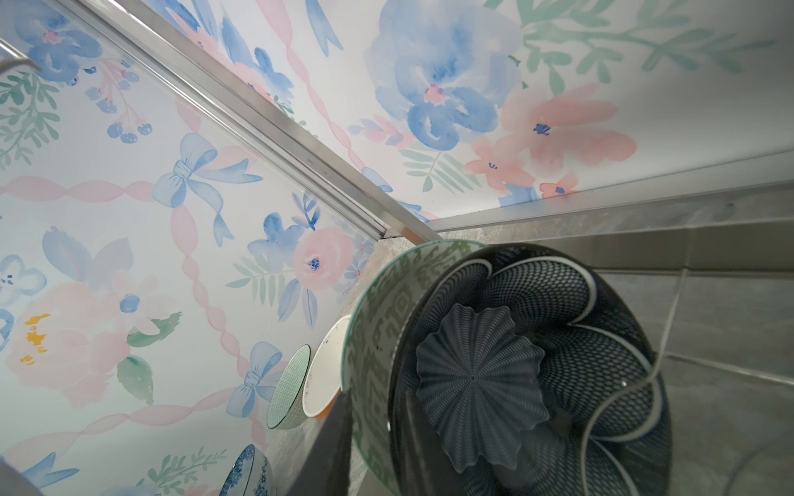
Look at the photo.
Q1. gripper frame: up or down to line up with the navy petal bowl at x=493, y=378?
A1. down

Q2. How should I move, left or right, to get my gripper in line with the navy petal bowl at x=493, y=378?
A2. right

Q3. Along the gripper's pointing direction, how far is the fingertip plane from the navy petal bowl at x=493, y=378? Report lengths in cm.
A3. about 3.8 centimetres

